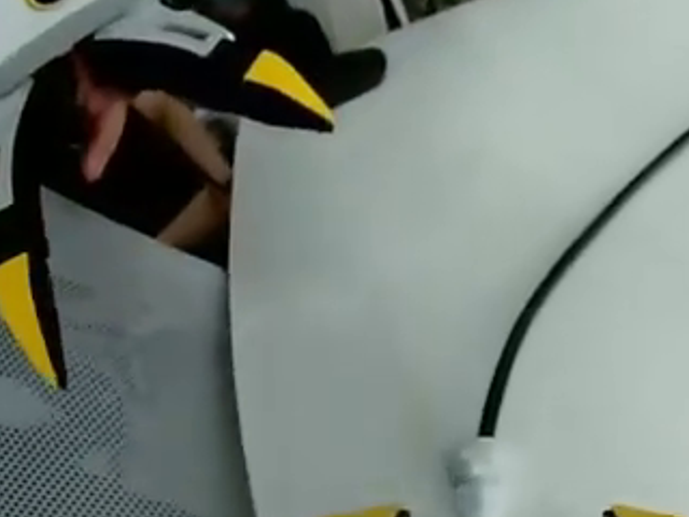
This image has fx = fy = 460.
Operator: distance camera point (433, 317)
Measure in cm. A rough figure will do. Number only.
Robot: 21
Operator: What's the distance to point (459, 179) from the camera position? Measure in cm. A rough figure will do. Number only.
Robot: 26
Operator: Am I right that point (302, 455) is closer to the camera than point (481, 199), or not? Return a boolean.
Robot: True
Operator: what is distance of point (134, 110) to the camera
Measure in cm. A rough figure will do. Number only.
Robot: 73
Operator: Which of these is closer to the viewer: point (649, 227) or point (343, 199)?
Robot: point (649, 227)
